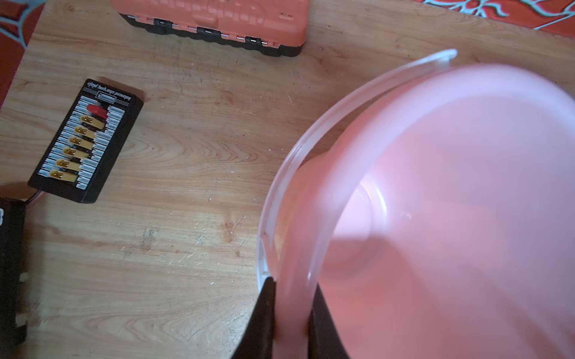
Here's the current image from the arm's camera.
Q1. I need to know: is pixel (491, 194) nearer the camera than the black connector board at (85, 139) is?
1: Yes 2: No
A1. 1

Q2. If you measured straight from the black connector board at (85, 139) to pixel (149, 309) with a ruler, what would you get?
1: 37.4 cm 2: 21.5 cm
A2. 2

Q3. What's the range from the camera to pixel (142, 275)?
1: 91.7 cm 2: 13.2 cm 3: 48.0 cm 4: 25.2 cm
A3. 4

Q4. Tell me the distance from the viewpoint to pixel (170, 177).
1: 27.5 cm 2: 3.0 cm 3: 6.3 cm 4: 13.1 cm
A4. 1

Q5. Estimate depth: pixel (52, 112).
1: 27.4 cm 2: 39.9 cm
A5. 1

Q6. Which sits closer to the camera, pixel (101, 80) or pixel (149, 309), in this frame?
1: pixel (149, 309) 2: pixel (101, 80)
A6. 1

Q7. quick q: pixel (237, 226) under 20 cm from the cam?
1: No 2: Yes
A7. 1

